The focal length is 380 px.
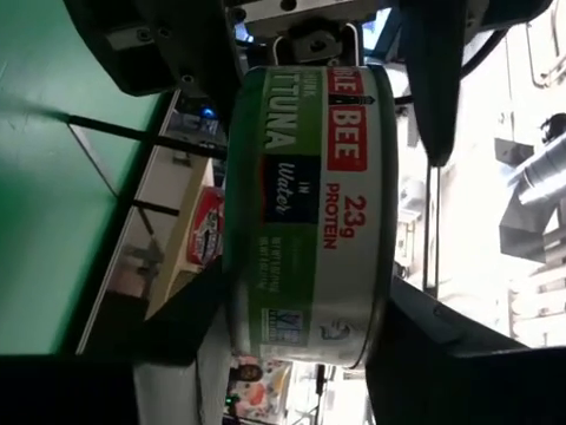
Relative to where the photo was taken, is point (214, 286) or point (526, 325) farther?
point (526, 325)

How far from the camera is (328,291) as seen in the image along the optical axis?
8.0cm

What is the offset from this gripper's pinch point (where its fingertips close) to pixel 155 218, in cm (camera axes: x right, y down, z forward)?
(-19.9, -0.8, 46.4)

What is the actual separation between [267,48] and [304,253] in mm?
150

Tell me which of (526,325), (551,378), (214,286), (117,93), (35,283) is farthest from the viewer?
(526,325)

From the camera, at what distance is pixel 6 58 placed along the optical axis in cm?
26.8

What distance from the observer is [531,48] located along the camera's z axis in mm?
3245

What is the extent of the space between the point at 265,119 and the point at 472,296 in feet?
10.339

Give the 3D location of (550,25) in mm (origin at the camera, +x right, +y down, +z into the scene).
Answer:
(2107, -1478, 3119)

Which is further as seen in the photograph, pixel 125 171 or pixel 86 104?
pixel 125 171

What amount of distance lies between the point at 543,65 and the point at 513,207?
134.0cm

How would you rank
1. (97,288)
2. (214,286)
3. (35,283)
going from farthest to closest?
1. (97,288)
2. (35,283)
3. (214,286)

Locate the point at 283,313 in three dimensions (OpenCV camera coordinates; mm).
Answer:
(0, 22, 83)

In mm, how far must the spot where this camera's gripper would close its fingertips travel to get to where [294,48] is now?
129

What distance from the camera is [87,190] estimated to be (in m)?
0.444

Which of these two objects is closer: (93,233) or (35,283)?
(35,283)

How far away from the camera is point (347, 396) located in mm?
3987

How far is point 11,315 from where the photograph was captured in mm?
346

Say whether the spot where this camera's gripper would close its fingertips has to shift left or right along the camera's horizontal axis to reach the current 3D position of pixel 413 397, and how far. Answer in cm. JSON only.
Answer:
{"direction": "right", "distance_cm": 1.8}

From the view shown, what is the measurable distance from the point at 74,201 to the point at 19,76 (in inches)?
6.53

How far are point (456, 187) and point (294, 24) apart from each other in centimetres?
344.5

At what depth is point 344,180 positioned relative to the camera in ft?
0.259

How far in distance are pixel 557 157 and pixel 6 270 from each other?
2.677 metres

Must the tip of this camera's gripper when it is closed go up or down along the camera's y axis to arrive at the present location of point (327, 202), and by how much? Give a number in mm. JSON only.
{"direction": "up", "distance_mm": 20}

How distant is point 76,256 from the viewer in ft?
1.489

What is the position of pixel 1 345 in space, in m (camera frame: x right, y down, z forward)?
(-0.263, 0.124, 0.342)

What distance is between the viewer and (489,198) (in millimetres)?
2882
